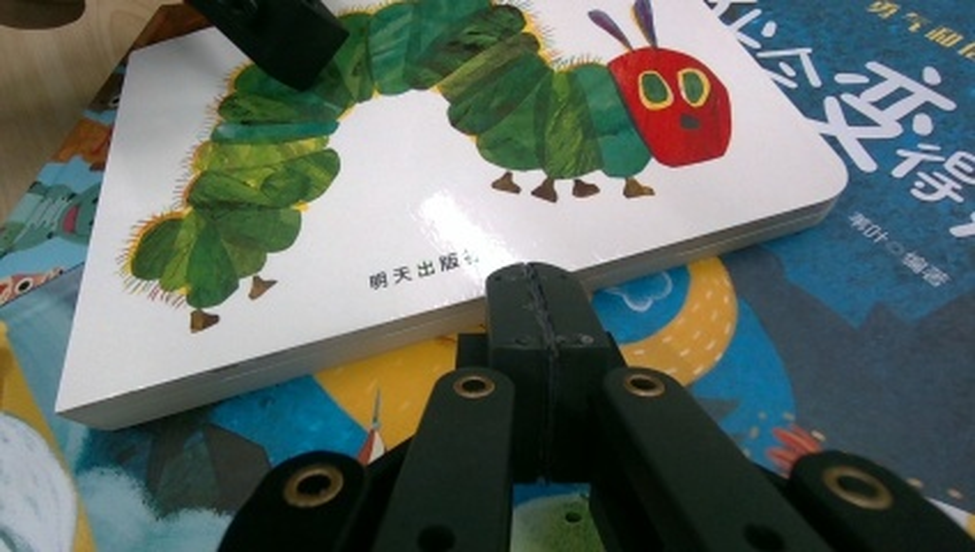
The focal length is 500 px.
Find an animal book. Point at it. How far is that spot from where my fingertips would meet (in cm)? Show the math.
Where the fingertips would meet: pixel (526, 304), depth ≈ 11.2 cm
Animal book: pixel (571, 134), depth ≈ 11.3 cm
Ahead = object depth − fingertip depth = 11.3 − 11.2 = 0.1 cm
Right of the fingertips ≈ 1.0 cm
Down from the fingertips ≈ -3.9 cm
Total distance = √(ahead² + right² + down²) = √(0.1² + 1.0² + (-3.9)²) = 4.0 cm
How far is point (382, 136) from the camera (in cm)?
12.3
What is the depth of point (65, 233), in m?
0.163
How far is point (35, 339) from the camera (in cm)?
13.3
